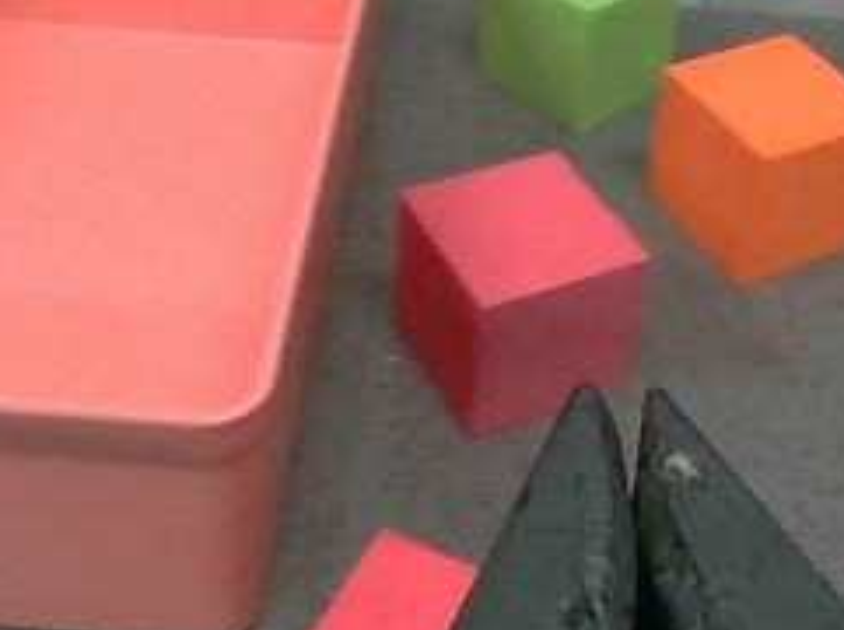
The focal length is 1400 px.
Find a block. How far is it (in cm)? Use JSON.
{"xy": [772, 145], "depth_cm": 48.6}
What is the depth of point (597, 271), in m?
0.426
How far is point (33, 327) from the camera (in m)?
0.475
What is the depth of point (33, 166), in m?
0.547
